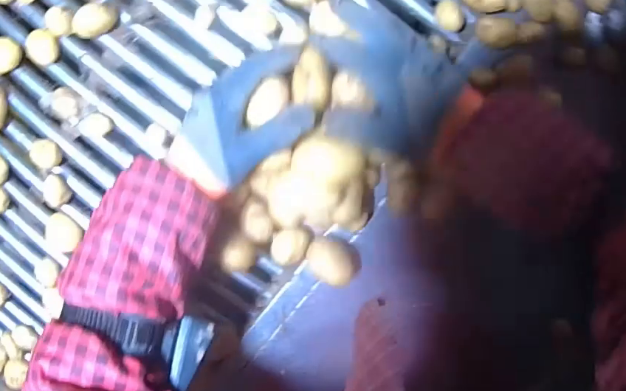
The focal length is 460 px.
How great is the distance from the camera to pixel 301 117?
1.143ft

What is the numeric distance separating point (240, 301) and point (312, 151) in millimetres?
209

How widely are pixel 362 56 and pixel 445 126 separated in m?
0.090

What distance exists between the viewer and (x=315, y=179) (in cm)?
38.9

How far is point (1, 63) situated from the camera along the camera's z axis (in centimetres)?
38.9

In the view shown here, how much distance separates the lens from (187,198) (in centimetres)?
34.4

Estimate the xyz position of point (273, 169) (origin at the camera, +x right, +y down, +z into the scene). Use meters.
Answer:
(-0.035, -0.022, 0.399)

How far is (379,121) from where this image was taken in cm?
36.3

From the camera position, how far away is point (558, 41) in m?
0.444

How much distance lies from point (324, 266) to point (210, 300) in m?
0.141

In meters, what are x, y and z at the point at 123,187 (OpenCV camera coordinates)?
(-0.150, -0.003, 0.341)

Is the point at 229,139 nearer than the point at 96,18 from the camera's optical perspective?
Yes

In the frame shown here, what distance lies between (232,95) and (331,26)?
116 mm

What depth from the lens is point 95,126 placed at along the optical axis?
0.445 meters

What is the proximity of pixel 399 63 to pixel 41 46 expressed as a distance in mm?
365

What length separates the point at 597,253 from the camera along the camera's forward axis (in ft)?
0.986

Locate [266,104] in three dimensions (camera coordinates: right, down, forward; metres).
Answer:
(-0.039, -0.075, 0.368)

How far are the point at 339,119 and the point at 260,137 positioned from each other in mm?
68

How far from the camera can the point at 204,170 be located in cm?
35.3
